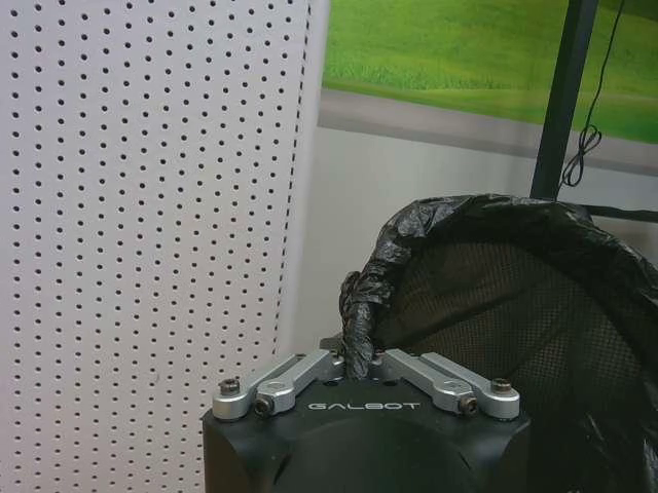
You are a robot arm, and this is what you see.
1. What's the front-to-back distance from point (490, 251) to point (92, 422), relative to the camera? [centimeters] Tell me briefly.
About 12.1 cm further away.
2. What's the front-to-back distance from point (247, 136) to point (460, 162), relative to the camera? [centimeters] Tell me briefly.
About 61.9 cm further away.
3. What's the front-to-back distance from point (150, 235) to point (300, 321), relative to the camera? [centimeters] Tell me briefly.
About 60.4 cm further away.
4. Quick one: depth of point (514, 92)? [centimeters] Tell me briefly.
Somewhere near 100.2 cm.
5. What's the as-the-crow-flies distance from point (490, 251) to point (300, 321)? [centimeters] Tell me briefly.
Roughly 74.8 cm in a straight line.
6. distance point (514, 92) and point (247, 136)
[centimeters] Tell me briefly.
About 86.6 cm.
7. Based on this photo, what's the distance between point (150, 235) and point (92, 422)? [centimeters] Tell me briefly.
Looks like 20.2 cm.
